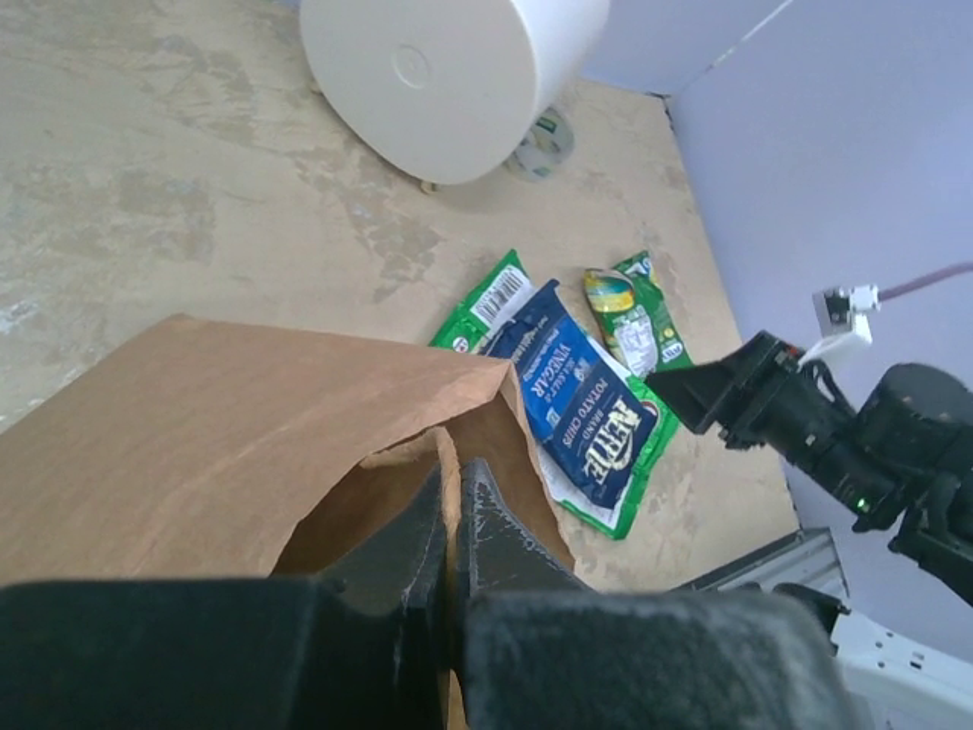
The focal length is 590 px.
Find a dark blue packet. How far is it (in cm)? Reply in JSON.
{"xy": [586, 417], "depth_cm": 62.9}
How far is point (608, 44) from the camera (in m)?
0.828
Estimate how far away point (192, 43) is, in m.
0.551
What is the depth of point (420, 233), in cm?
62.9
